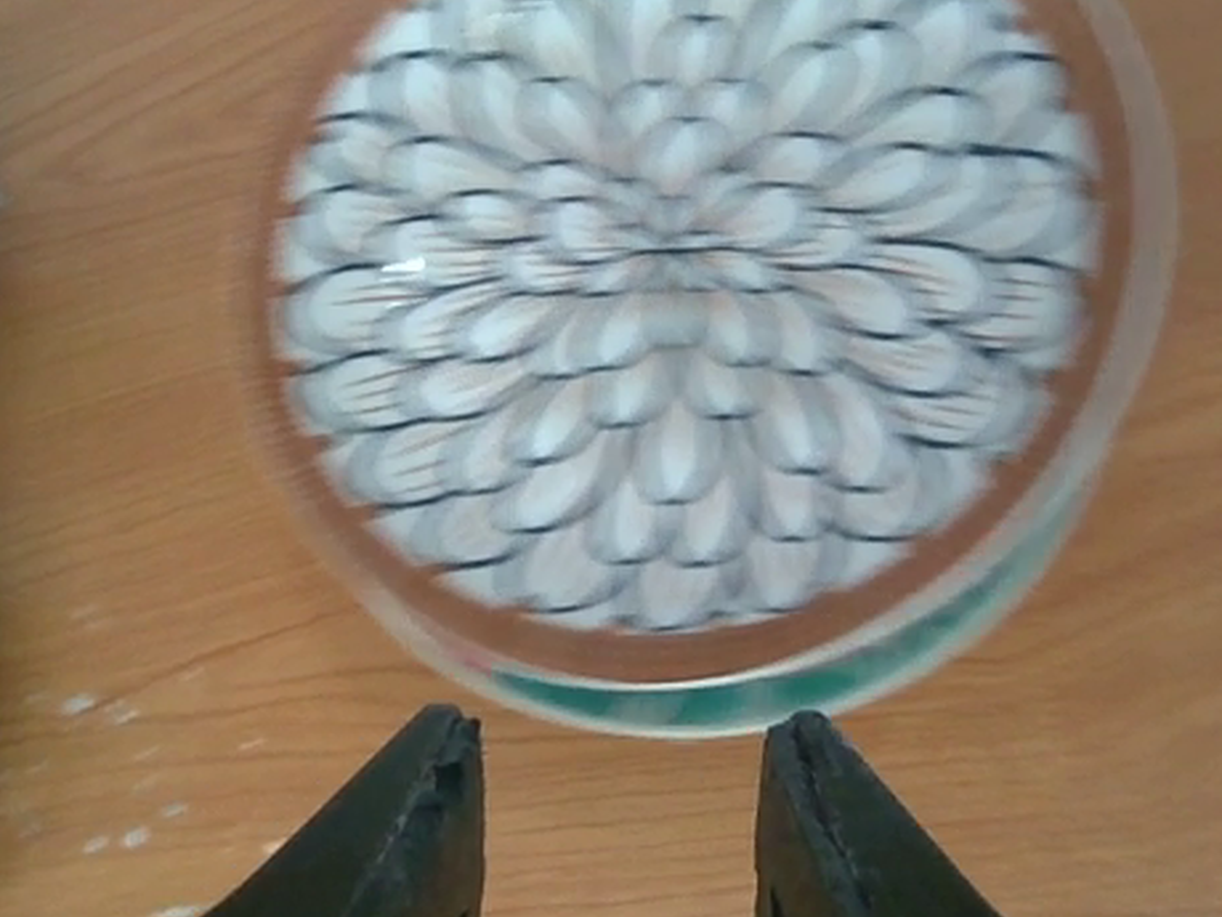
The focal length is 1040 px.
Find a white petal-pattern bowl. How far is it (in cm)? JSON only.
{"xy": [715, 248], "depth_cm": 25.3}
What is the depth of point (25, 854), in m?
0.299
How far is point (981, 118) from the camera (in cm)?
23.6
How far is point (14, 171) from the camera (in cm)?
37.3
